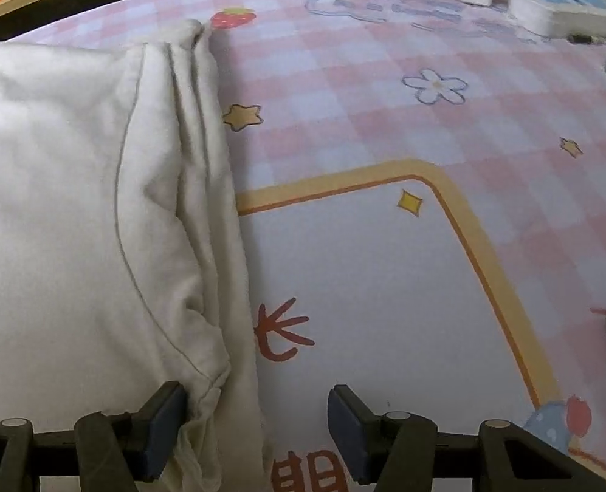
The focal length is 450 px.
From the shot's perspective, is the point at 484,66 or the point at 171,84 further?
the point at 484,66

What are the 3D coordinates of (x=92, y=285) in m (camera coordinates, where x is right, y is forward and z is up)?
(-0.083, 0.166, -0.015)

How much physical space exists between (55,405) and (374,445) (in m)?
0.12

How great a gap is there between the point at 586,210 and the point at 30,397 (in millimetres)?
278

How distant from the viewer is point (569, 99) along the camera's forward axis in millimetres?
266

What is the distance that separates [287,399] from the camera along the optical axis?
16.0cm

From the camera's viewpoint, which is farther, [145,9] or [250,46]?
[145,9]

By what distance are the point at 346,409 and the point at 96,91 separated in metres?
0.23

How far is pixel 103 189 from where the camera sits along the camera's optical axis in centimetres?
19.3

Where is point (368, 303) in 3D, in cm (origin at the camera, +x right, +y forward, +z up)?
(2.7, 18.3, -2.3)

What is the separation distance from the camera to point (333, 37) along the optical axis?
0.995 ft

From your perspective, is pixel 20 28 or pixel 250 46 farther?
pixel 20 28

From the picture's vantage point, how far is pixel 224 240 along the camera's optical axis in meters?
0.20

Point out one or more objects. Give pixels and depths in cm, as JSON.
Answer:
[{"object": "pink-and-white checked mat", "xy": [392, 126], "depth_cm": 24.5}]

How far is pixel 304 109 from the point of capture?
25.4 cm

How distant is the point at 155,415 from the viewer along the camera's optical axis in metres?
0.10

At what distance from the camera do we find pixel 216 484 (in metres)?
0.13

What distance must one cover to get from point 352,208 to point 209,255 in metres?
0.07
